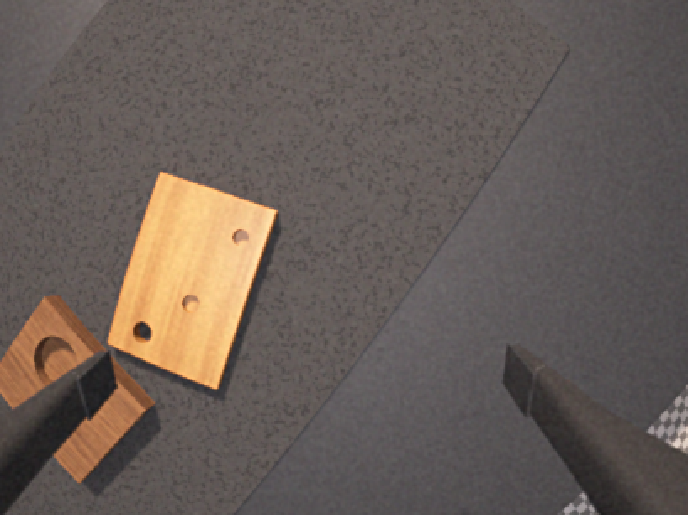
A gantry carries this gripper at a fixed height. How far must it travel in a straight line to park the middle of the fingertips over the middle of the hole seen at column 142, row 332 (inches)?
~3 in
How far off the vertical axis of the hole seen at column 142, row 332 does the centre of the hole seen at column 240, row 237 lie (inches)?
~3 in
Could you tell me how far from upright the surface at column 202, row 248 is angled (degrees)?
~90 deg
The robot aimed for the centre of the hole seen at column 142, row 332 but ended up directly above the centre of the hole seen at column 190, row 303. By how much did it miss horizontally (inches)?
~1 in
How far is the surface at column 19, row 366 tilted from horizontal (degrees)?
~0 deg
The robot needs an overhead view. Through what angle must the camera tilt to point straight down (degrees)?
~2 deg
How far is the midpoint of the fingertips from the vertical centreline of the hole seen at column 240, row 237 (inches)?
~2 in
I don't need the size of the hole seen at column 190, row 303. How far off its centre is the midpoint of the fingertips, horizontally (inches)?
~2 in
